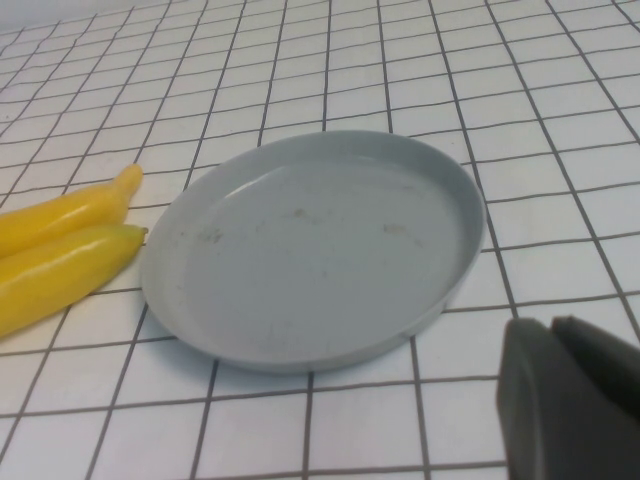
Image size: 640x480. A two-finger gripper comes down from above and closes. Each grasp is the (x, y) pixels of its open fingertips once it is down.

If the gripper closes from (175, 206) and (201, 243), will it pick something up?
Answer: No

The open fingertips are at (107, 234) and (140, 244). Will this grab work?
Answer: No

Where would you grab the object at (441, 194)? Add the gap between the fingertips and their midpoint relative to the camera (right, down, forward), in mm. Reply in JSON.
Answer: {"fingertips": [[151, 217], [224, 236]], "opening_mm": 62, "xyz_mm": [-84, -17, 390]}

